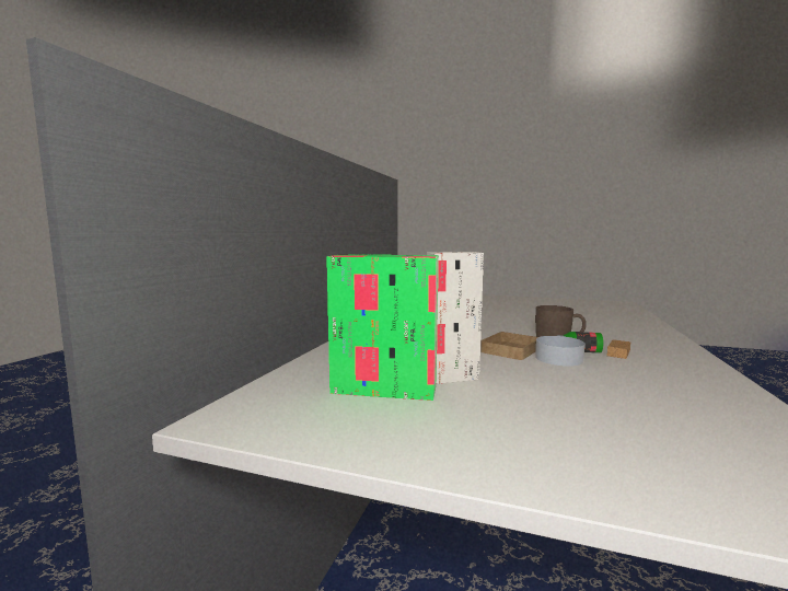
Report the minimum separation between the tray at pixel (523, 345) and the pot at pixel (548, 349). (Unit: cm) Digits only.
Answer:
1.1
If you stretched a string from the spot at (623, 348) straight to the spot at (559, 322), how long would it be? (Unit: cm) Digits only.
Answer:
16.3
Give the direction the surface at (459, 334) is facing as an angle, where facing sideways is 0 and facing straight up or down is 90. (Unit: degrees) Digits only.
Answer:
0
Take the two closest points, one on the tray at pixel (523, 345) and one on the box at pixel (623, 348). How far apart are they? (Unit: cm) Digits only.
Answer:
15.4
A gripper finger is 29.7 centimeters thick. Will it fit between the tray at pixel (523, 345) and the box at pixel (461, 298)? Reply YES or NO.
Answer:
NO
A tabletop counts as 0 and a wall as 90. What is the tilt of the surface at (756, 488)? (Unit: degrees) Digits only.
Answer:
0
